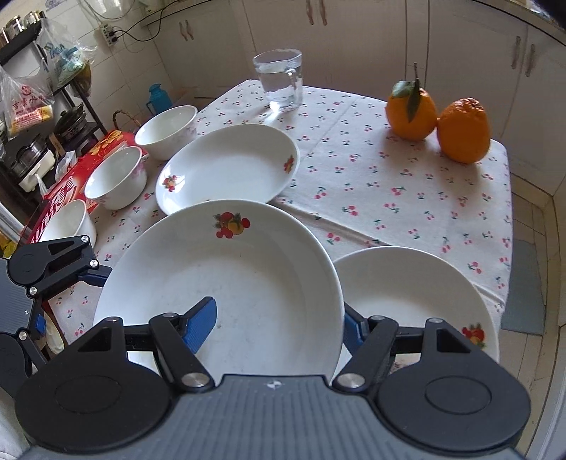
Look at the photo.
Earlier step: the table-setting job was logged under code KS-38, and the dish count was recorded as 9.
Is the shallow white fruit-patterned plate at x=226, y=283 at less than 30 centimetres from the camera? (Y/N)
Y
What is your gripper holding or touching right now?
A large white plate
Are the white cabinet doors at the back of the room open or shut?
Shut
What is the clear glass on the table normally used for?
It is normally used for drinking water or other beverages.
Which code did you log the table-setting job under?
The table-setting job was logged under code KS-38.
